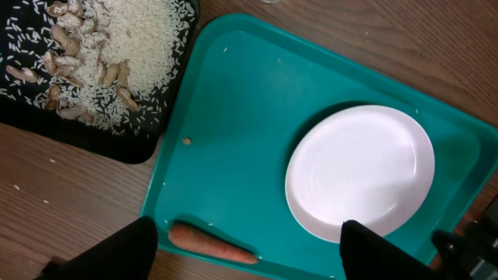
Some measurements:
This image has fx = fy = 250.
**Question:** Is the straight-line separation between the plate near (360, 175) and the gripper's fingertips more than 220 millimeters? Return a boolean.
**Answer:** True

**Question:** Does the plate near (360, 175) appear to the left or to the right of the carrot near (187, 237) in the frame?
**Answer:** right

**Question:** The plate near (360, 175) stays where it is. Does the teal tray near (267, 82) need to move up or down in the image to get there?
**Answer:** down

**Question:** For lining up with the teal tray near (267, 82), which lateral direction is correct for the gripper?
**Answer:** right

